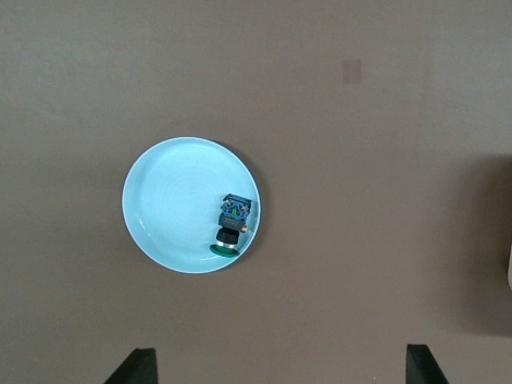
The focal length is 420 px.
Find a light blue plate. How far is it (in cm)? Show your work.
Position in the image: (178, 183)
Edges: (144, 252), (237, 159)
Span in the image = sqrt((237 - 144)**2 + (252 - 159)**2) = 132 px
Real span ~ 18.0 cm
Distance from the camera = focal length * real span / span in the image = 420 * 18.0 / 132 = 57.3 cm
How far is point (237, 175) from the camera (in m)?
0.563
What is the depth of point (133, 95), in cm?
55.2
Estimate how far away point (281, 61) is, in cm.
53.8
